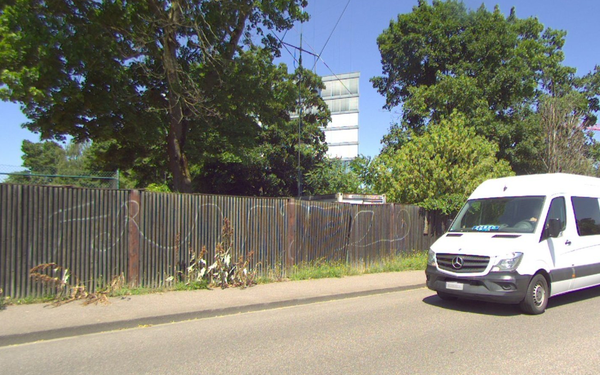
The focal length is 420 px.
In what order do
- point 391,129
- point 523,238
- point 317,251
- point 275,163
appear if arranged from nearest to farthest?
point 523,238 < point 317,251 < point 391,129 < point 275,163

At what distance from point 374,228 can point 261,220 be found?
4.08m

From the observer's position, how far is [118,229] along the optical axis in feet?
28.3

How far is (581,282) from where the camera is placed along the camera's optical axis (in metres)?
8.36

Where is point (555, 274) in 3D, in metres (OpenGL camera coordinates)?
(4.75, -1.56, -7.63)

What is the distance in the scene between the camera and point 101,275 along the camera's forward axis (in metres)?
8.38

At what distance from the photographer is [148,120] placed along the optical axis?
54.5 feet

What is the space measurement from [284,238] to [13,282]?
5934 millimetres

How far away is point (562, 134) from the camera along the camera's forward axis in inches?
891

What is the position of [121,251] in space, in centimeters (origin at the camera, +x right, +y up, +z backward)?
(-371, -128, -867)

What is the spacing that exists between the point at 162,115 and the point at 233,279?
33.5 ft

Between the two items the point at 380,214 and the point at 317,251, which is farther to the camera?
the point at 380,214

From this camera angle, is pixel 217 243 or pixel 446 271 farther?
pixel 217 243

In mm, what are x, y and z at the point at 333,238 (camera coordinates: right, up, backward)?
(957, -1405, -11916)

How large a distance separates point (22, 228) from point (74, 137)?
407 inches

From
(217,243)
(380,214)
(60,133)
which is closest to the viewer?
(217,243)

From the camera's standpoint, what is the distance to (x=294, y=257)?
1119 centimetres

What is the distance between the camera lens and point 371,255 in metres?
12.8

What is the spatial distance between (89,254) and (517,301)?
848 cm

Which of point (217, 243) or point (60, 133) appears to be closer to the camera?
point (217, 243)

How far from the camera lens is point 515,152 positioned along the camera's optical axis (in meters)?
27.2

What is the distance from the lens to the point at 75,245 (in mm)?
8187

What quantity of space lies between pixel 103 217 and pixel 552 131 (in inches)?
1049
